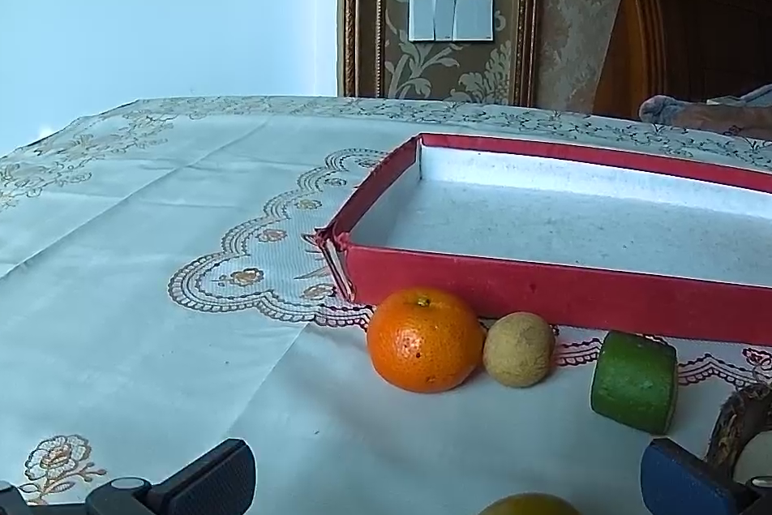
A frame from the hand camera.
Where, left or right, would the small tan round fruit located at (519, 348) be in a left-right mirrored copy of the picture?
=> Left
If the camera turned toward the small tan round fruit located at (519, 348) and badly overshot, from which edge of the view would the small tan round fruit located at (519, 348) leave, left or right?
=> Left
